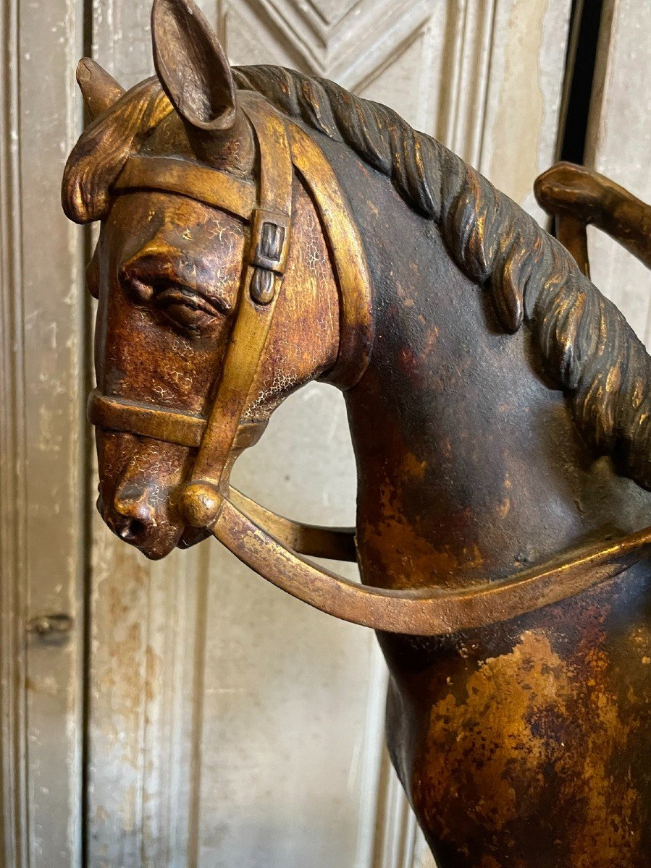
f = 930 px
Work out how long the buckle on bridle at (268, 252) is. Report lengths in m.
0.055 m.
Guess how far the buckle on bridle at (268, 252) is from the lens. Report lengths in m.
0.533 m.
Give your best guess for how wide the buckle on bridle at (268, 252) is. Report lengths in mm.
22 mm.
